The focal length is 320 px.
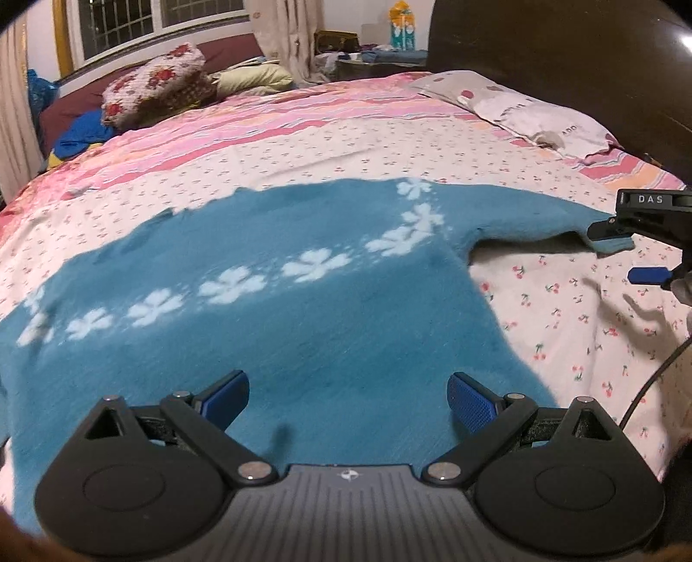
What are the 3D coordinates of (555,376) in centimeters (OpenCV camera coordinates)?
(15.2, 5.5, 19.7)

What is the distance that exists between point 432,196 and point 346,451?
0.259 meters

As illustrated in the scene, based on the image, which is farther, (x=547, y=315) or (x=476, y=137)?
(x=476, y=137)

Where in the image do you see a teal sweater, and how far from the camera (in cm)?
[302, 311], 22.7 cm

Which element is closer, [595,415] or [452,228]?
[595,415]

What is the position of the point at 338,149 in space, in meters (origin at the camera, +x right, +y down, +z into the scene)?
(-0.016, -0.256, 0.505)

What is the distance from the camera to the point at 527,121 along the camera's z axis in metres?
0.636

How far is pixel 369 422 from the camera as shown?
0.174 metres

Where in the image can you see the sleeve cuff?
[610,244]

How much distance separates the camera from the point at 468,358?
0.205 meters

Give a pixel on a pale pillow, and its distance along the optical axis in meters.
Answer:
(519, 108), 0.677 meters

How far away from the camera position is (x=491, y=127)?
679 millimetres

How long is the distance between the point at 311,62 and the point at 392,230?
200.8 centimetres

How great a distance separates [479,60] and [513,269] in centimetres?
122.3

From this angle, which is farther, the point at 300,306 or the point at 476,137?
the point at 476,137

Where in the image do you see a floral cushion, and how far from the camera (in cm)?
[151,82], 105.8 cm

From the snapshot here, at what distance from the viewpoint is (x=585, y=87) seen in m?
0.631

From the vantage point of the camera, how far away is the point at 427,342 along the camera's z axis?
212mm

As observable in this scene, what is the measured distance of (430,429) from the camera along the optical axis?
0.555ft

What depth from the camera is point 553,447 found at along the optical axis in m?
0.059

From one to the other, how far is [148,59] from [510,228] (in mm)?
2224

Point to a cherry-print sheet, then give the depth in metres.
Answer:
(562, 311), 0.243 metres
